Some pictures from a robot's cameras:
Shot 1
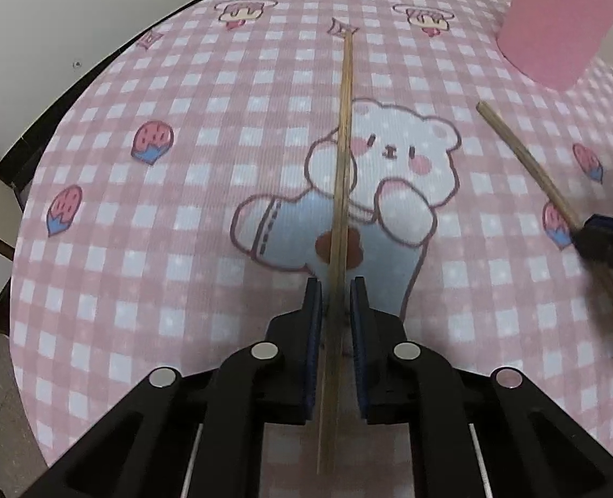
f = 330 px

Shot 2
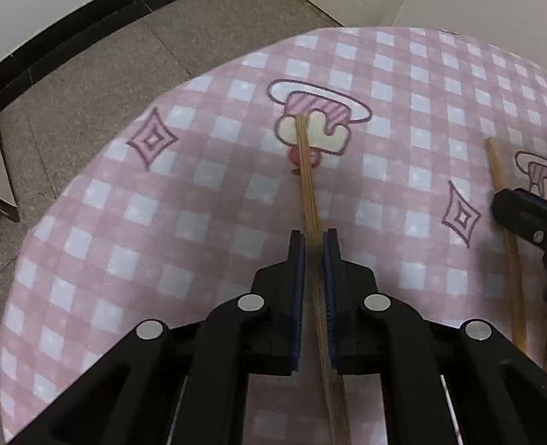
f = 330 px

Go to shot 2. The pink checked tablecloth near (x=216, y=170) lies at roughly 141 mm from the camera.
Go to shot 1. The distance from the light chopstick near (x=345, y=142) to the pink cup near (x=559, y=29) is 177 mm.
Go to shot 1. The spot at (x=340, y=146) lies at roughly 160 mm from the camera.
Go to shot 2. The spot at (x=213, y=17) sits 1067 mm from the camera.
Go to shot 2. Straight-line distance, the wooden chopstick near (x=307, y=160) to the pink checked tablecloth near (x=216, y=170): 41 mm.
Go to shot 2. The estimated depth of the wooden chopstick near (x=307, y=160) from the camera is 146 mm.
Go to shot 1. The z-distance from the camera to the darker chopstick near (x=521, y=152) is 158 mm.
